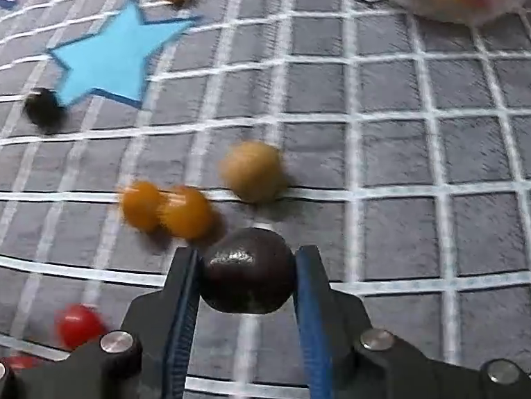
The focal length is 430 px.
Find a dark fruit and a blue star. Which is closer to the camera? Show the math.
Dark fruit: pixel (252, 267), depth ≈ 11.2 cm
Blue star: pixel (105, 62), depth ≈ 28.4 cm
Comparison: 11.2 < 28.4
Closer: dark fruit
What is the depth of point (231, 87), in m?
0.239
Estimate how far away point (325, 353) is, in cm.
7.2
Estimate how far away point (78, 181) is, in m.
0.226
